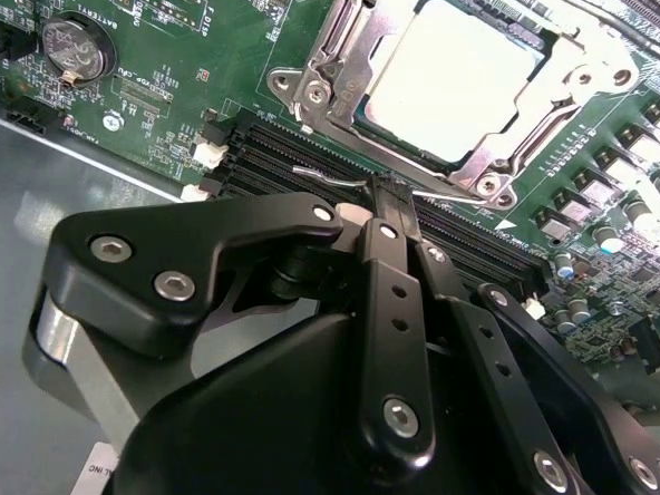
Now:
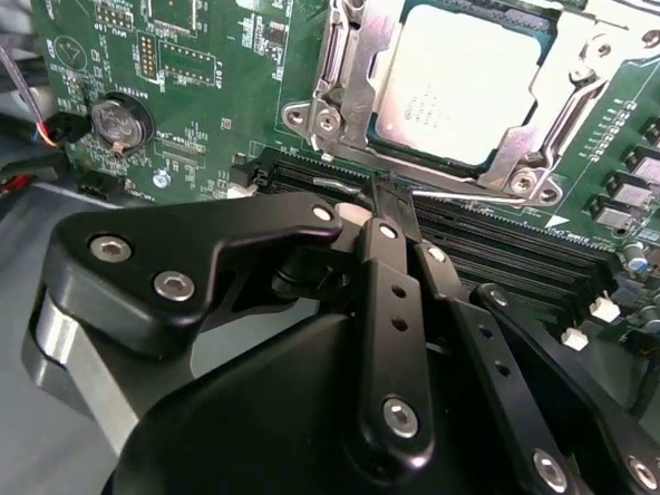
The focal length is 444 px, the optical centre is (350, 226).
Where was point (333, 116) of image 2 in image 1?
[324, 89]
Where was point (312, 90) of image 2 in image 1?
[308, 59]
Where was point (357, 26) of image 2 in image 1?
[369, 4]
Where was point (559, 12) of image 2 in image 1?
[556, 36]
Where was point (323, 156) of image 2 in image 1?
[303, 128]
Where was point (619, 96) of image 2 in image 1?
[584, 122]
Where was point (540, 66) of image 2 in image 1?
[529, 81]
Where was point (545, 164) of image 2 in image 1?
[511, 172]
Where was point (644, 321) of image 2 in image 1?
[557, 323]
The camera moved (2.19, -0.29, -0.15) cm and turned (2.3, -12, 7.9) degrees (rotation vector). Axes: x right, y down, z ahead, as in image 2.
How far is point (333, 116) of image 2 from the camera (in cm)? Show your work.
In image 1: (324, 89)
Lens distortion: small
Corrected for the turn = (324, 89) rotated by (-2.3, 12, -7.9) degrees = (400, 106)
Disparity in x = 400 - 333 = 67 px
Pixels from centre = 400 - 350 = 50 px
Depth = (focal length · move right - pixels from centre · move ahead) / disparity = (444 · 2.19 - 50 · (-0.15)) / 67 = (972.36 - (-7.5)) / 67 = 979.86 / 67 = 14.6 cm
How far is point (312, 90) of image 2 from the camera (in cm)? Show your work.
In image 1: (308, 59)
Lens distortion: small
Corrected for the turn = (308, 59) rotated by (-2.3, 12, -7.9) degrees = (380, 80)
Disparity in x = 380 - 312 = 68 px
Pixels from centre = 380 - 350 = 30 px
Depth = (focal length · move right - pixels from centre · move ahead) / disparity = (444 · 2.19 - 30 · (-0.15)) / 68 = (972.36 - (-4.5)) / 68 = 976.86 / 68 = 14.4 cm
